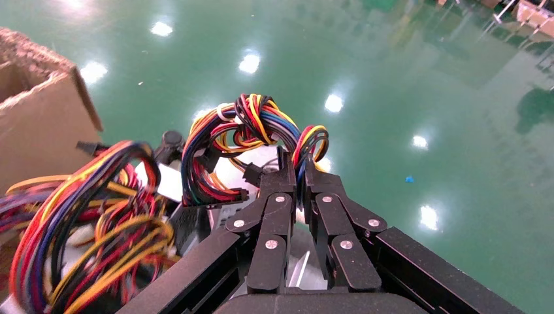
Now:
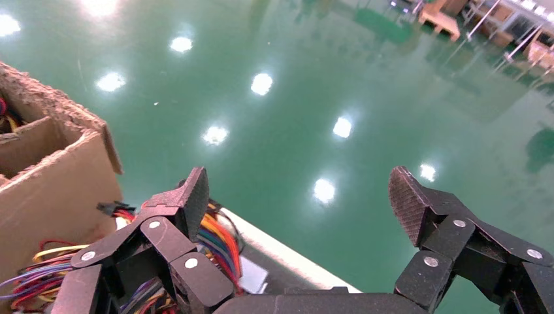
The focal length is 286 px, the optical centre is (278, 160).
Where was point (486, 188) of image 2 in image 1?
[479, 150]
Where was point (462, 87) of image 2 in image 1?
[452, 52]
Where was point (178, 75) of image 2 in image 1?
[160, 53]
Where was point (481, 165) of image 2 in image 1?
[474, 128]
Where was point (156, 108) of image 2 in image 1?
[141, 88]
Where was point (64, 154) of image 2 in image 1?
[29, 94]
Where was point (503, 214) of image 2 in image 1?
[496, 174]
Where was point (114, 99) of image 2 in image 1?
[96, 80]
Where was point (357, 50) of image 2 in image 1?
[344, 19]
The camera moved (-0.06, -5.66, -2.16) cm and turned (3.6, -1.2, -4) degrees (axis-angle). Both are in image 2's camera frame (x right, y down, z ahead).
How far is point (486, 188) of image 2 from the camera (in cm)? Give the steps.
Match in image 1: (479, 150)
Lens distortion: small
Without the rotation = (479, 150) rotated by (-3.6, 1.2, 4) degrees = (488, 182)
Disparity in y = 182 - 188 = -6 px, too small to triangulate
Depth: about 247.0 cm
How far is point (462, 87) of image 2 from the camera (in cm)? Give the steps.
Match in image 1: (452, 52)
Lens distortion: small
Without the rotation = (452, 52) rotated by (-3.6, 1.2, 4) degrees = (463, 83)
Disparity in y = 83 - 87 = -4 px, too small to triangulate
Depth: about 394.3 cm
